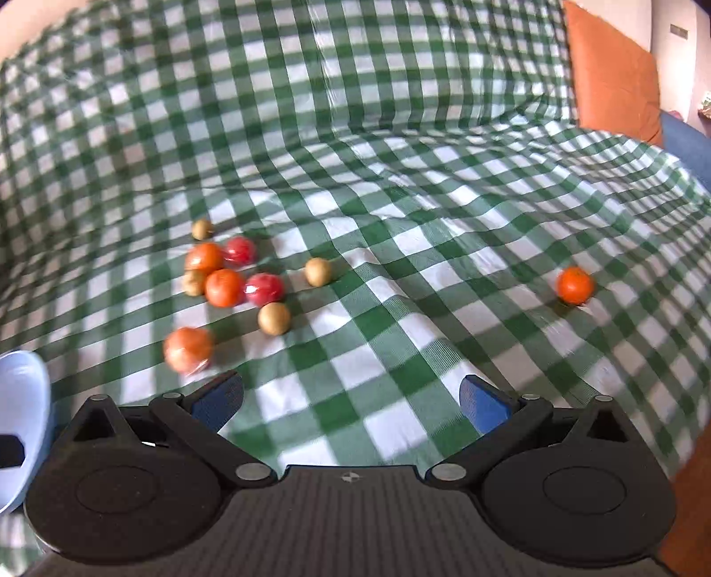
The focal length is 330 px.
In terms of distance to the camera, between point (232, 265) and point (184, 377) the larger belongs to point (232, 265).
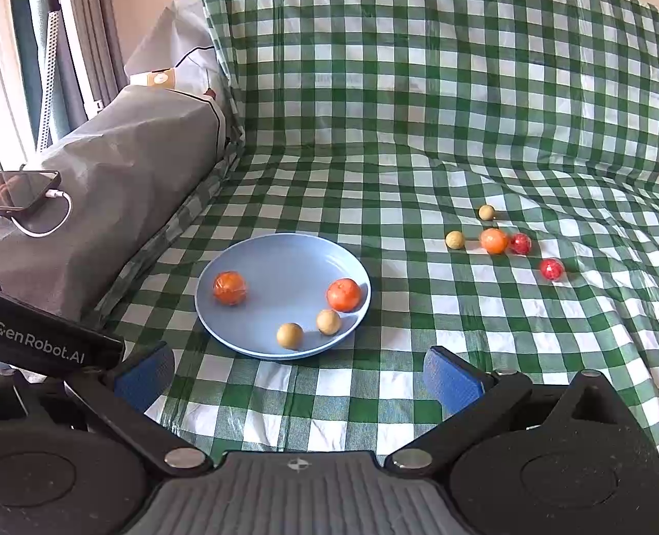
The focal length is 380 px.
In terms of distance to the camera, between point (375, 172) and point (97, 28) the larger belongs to point (97, 28).
